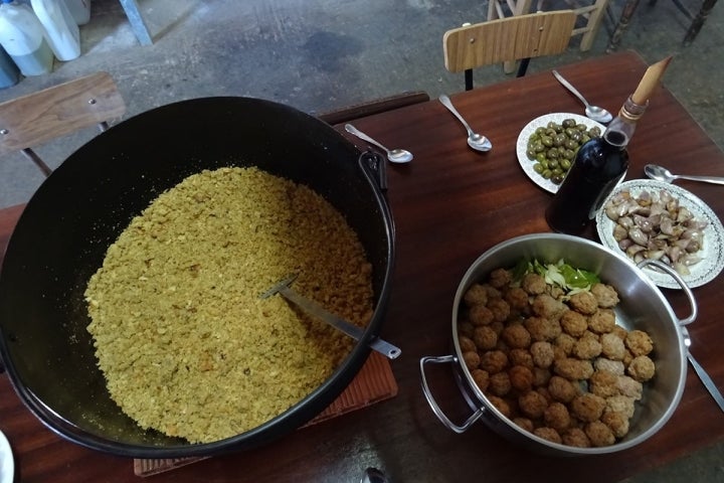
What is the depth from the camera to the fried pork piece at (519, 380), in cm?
77.0
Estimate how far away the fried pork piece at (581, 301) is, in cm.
83.9
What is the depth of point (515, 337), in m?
0.805
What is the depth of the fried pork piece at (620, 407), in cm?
75.7
